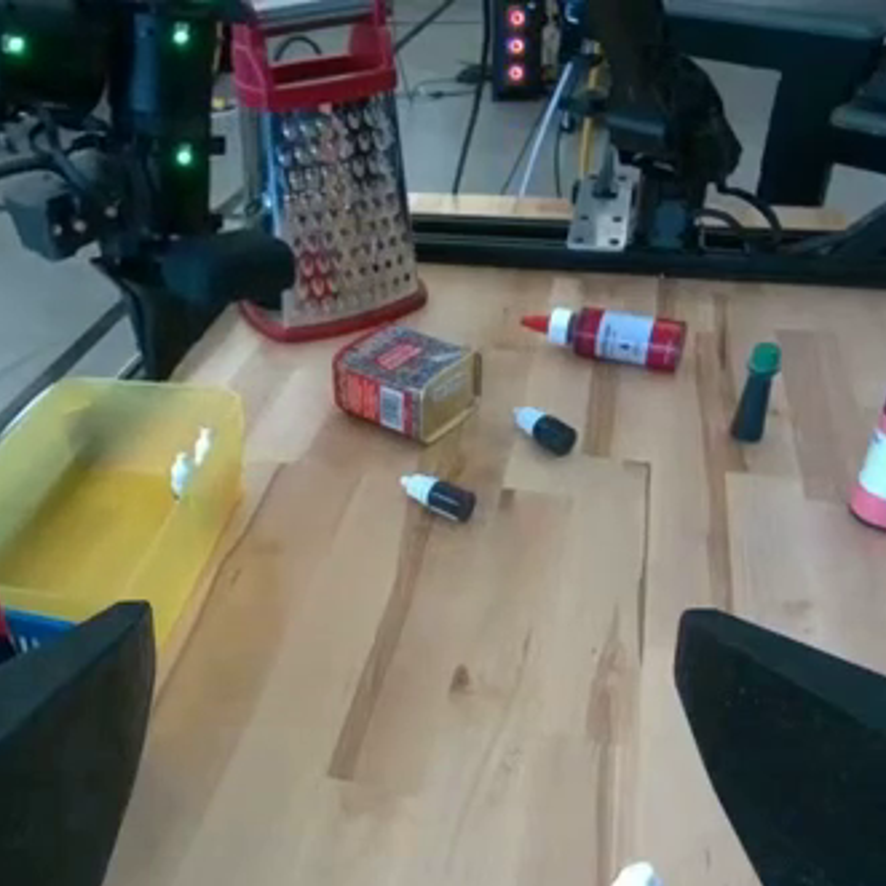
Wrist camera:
What's the approach-axis offset to the yellow tray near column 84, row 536 from the fingertips (cm)? Tell me briefly. -> Roughly 33.5 cm.
In the photo, does the yellow tray appear to the left of the hand? Yes or no? -> yes
